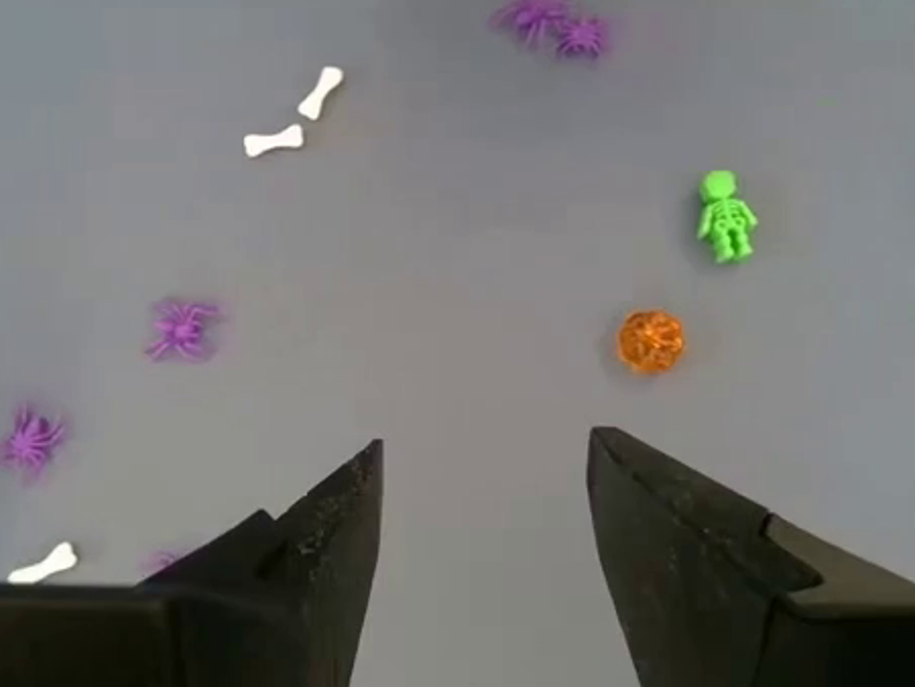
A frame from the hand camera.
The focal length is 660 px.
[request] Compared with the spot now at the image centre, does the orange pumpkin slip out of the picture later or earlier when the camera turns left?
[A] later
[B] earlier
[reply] B
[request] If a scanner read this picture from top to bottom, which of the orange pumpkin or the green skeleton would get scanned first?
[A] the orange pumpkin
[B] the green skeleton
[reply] B
